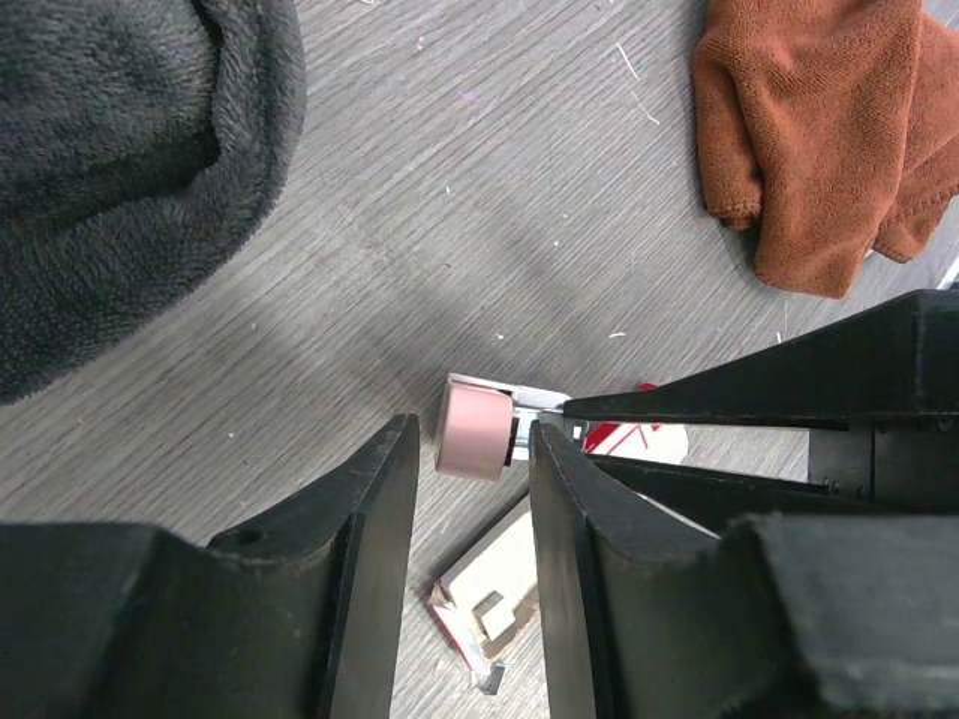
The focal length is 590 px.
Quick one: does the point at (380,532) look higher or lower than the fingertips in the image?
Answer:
lower
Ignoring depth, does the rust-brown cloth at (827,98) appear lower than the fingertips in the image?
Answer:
no
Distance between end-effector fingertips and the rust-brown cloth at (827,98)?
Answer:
0.225 metres
